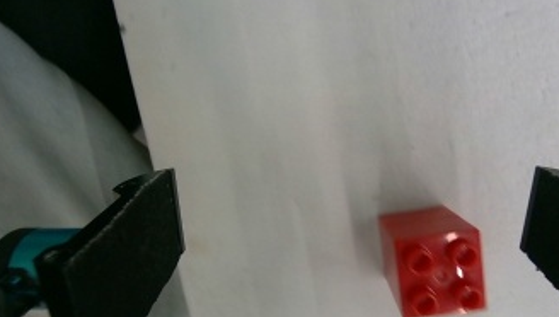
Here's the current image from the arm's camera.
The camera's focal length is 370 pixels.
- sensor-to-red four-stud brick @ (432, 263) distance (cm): 12.5
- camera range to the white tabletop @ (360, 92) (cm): 16.4
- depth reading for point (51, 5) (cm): 26.5
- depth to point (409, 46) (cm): 16.1
